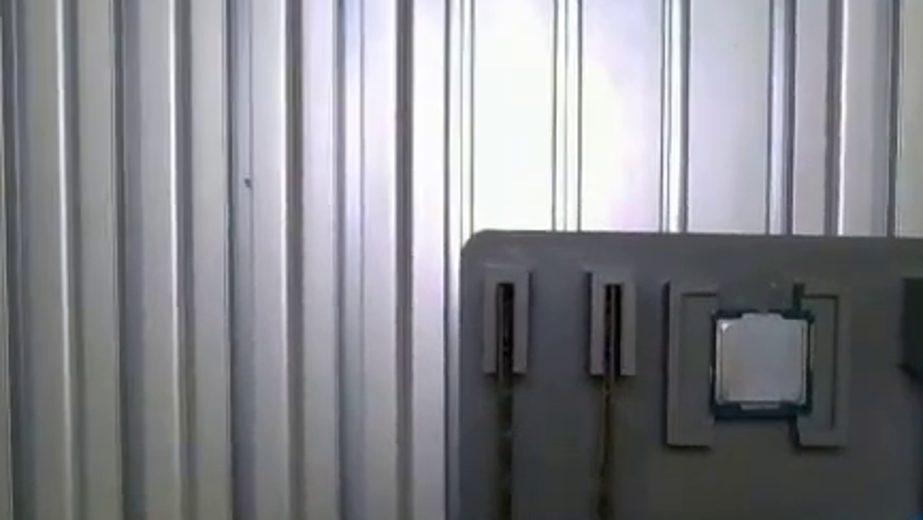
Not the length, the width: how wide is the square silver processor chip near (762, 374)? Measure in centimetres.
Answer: Approx. 3.3 cm.
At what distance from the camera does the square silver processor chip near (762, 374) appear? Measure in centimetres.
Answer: Approx. 29.2 cm.
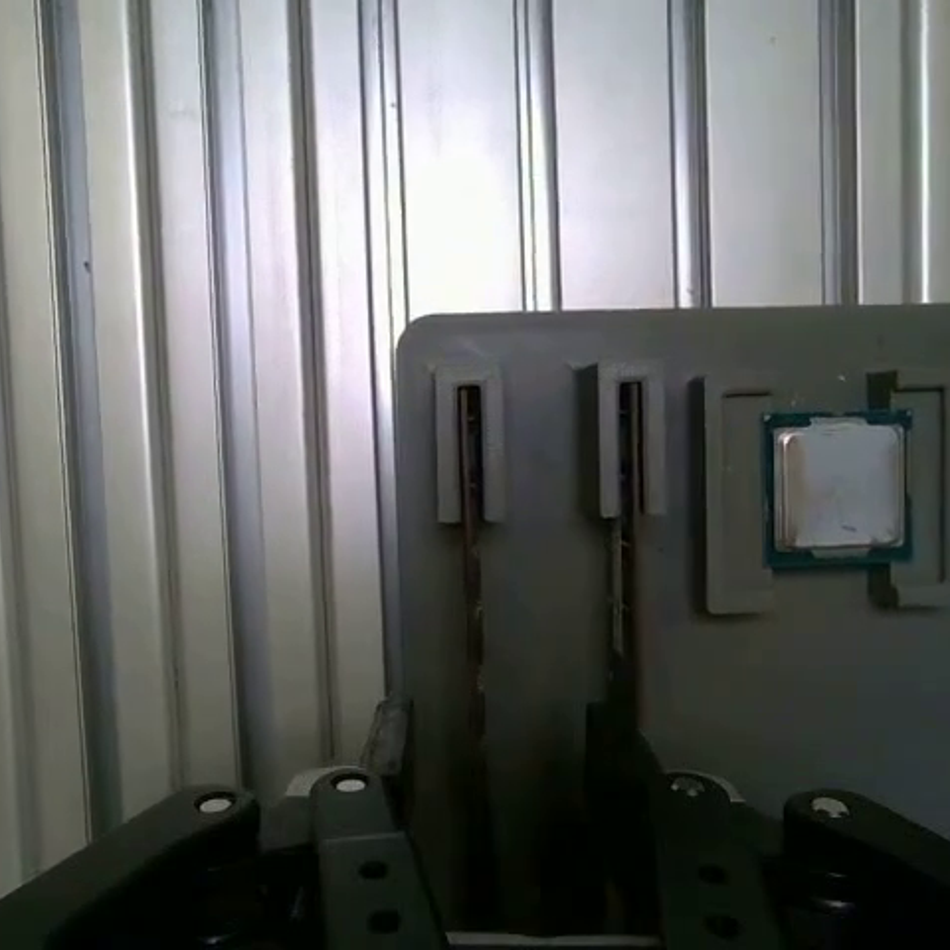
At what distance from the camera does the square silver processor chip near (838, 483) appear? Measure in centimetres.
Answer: Approx. 18.4 cm.
